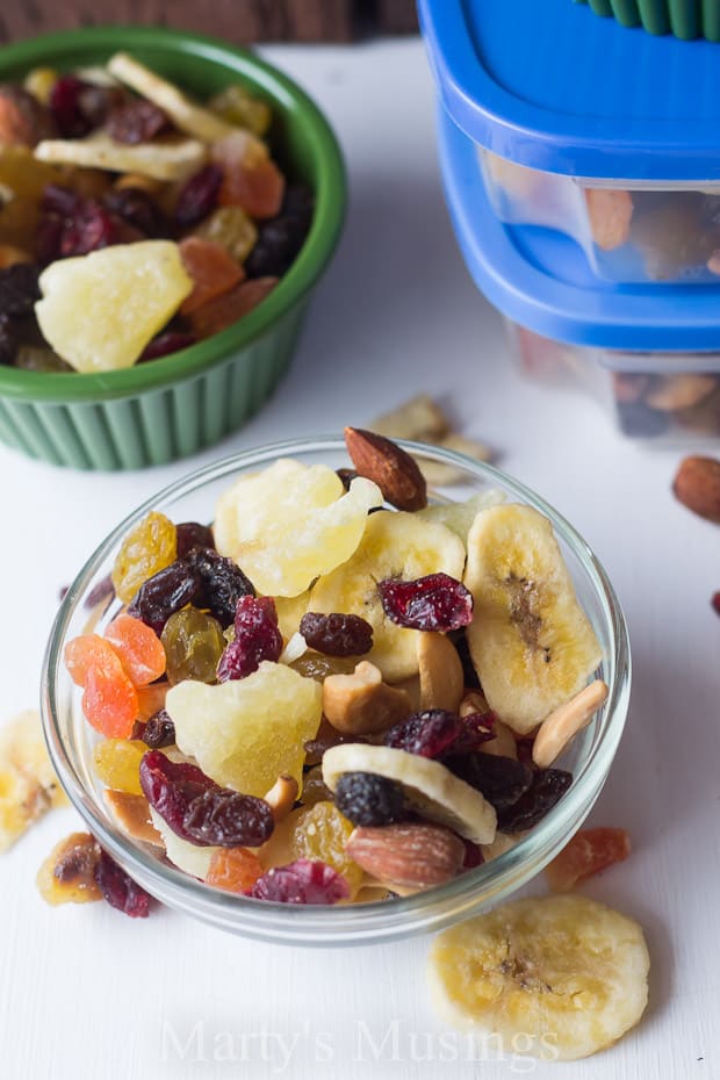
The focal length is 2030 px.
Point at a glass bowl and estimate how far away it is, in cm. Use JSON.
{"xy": [362, 915], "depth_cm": 35.2}
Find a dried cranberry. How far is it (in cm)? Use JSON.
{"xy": [203, 805], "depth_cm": 35.7}
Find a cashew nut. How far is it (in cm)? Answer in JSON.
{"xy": [567, 722], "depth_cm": 36.7}
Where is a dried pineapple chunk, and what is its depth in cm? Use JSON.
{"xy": [292, 524], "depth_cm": 38.4}
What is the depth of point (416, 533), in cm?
38.9
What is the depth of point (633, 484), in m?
0.463
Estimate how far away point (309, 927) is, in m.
0.353
